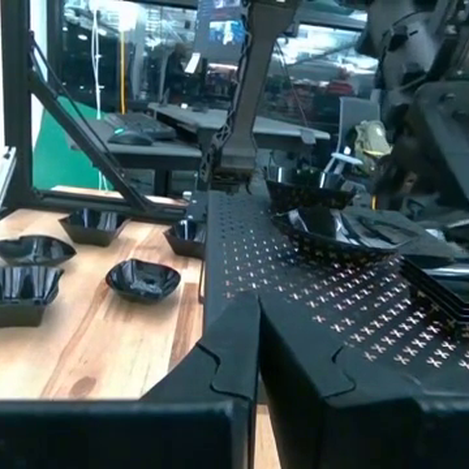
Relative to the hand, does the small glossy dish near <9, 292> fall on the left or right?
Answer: left
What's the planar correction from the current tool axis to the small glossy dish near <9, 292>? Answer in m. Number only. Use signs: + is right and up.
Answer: -0.238, -0.158
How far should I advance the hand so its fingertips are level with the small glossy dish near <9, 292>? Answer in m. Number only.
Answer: 0.301
